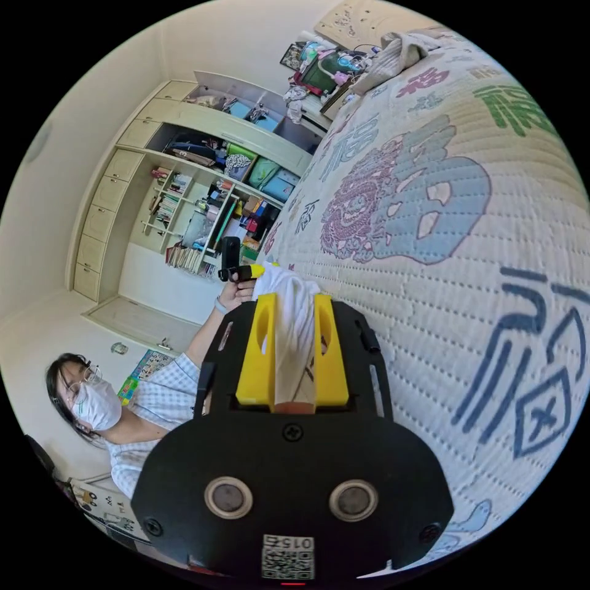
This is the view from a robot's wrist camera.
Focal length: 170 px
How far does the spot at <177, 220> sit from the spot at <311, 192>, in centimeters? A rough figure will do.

approx 222 cm

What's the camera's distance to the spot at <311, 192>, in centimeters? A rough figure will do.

The depth is 27 cm.

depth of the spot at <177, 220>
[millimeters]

I'd estimate 1712 mm.

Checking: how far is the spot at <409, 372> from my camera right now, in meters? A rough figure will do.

Approximately 0.06 m.

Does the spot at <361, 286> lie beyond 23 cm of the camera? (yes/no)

No.

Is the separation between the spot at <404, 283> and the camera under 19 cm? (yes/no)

Yes.

